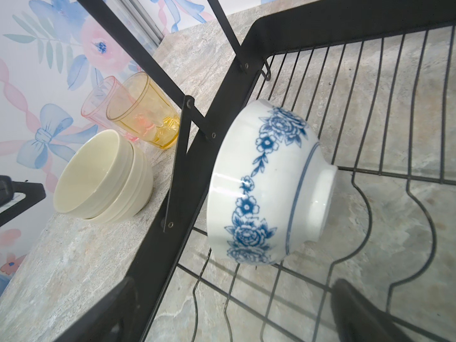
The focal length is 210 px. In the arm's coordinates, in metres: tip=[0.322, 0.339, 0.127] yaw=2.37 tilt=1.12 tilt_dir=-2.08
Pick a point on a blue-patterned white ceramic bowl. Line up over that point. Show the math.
Blue-patterned white ceramic bowl: pixel (270, 193)
Spot straight below the gripper: (294, 303)
Error right in the picture ≈ 0.022 m, after correcting for the viewing angle (in raw pixels, the point is left of the landing spot)
Error up in the picture ≈ 0.039 m
Picture right, in the arm's axes = (cos(yaw), sin(yaw)) = (cos(2.37), sin(2.37)) = (-0.717, 0.697)
Picture up, in the arm's axes = (-sin(yaw), cos(yaw)) = (-0.697, -0.717)
Move = error right * picture right + error up * picture up = 0.022 * (-0.717, 0.697) + 0.039 * (-0.697, -0.717) = (-0.043, -0.013) m
Target = tip + move = (0.322, 0.339) + (-0.043, -0.013) = (0.279, 0.326) m
Length of the move = sqrt((-0.043)^2 + (-0.013)^2) = 0.045 m
Lined up before moving (within 0.02 m)? 0.045 >= 0.02, so no
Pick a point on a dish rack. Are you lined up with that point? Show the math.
Dish rack: pixel (399, 33)
Spot straight below the gripper: (294, 303)
Error right in the picture ≈ 0.149 m
Error up in the picture ≈ 0.209 m
Picture right, in the arm's axes = (cos(yaw), sin(yaw)) = (cos(2.37), sin(2.37)) = (-0.717, 0.697)
Picture up, in the arm's axes = (-sin(yaw), cos(yaw)) = (-0.697, -0.717)
Move = error right * picture right + error up * picture up = 0.149 * (-0.717, 0.697) + 0.209 * (-0.697, -0.717) = (-0.253, -0.046) m
Target = tip + move = (0.322, 0.339) + (-0.253, -0.046) = (0.069, 0.293) m
Length of the move = sqrt((-0.253)^2 + (-0.046)^2) = 0.257 m
Lined up (within 0.02 m)? 0.257 >= 0.02, so no
